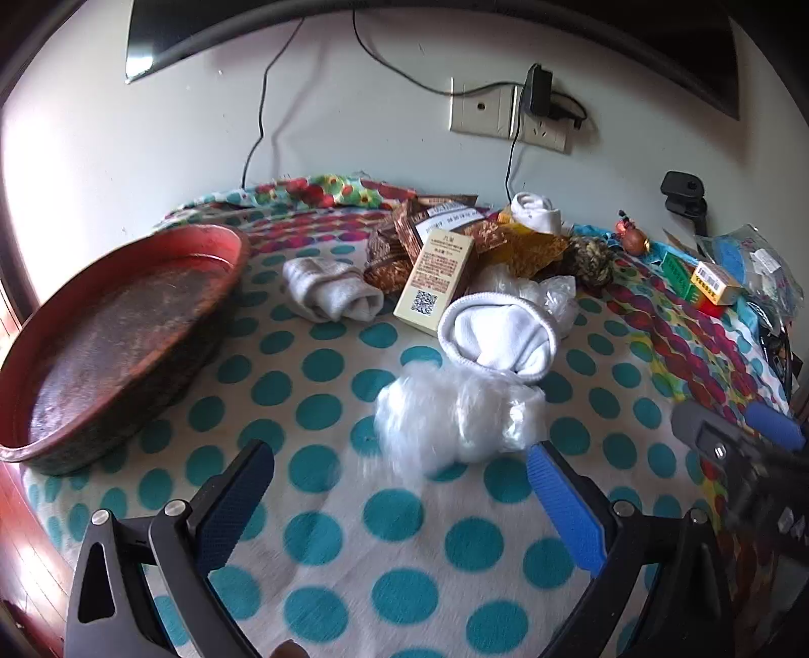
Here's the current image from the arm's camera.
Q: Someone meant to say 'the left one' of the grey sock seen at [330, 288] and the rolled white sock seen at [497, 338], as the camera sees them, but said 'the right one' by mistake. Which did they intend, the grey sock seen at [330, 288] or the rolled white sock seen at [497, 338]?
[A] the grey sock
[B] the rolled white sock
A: [A] the grey sock
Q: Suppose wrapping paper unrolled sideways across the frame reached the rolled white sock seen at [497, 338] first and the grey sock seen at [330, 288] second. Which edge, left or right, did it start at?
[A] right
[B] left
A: [A] right
